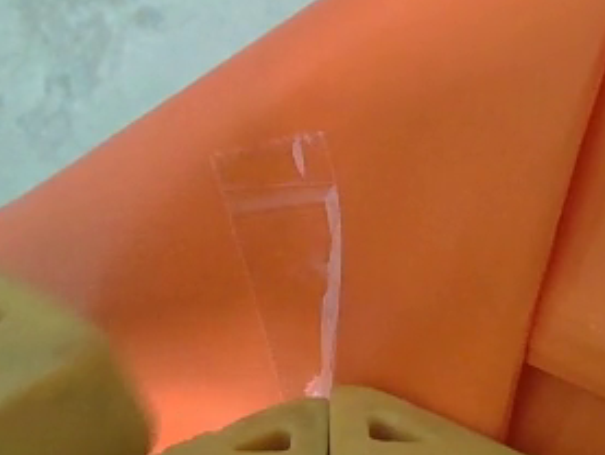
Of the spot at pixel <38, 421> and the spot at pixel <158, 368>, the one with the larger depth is the spot at pixel <158, 368>.
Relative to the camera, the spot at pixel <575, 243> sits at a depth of 75 mm.
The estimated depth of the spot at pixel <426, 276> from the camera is 84 mm.
